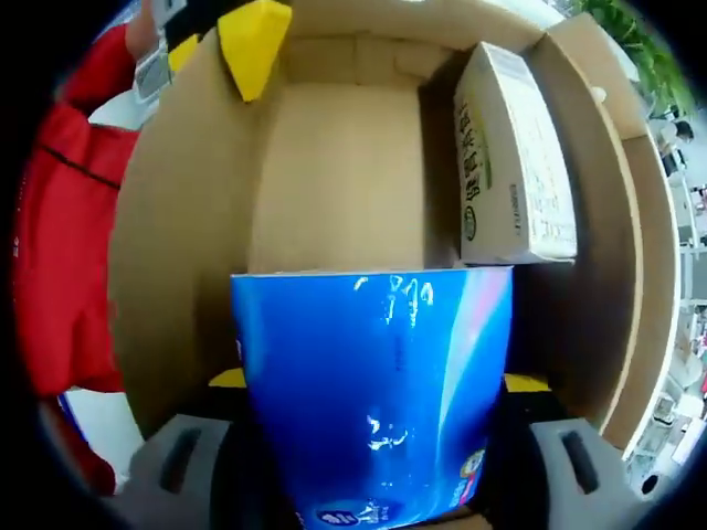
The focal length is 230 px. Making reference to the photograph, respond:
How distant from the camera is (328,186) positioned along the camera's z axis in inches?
4.81

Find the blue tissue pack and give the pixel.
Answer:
[376, 398]

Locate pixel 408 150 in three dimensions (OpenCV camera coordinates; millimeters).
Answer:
(22, -72, 127)

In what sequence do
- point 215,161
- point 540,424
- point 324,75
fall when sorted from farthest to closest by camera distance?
point 324,75 > point 215,161 > point 540,424

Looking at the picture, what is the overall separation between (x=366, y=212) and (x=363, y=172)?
0.02 meters

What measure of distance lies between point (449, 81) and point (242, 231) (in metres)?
0.16

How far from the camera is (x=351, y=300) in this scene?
2.52 inches

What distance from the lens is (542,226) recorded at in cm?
6.3

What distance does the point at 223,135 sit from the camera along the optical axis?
0.07m

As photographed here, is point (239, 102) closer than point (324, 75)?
Yes

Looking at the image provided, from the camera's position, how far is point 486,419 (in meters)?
0.07

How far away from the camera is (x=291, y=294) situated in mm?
62

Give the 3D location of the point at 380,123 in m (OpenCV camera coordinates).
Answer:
(0.005, -0.092, 0.126)

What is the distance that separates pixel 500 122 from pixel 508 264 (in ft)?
0.20

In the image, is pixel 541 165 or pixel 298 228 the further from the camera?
pixel 298 228

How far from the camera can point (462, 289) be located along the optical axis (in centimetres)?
7.0

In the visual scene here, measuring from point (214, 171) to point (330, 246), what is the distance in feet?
0.23

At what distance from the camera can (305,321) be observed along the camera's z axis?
0.204ft
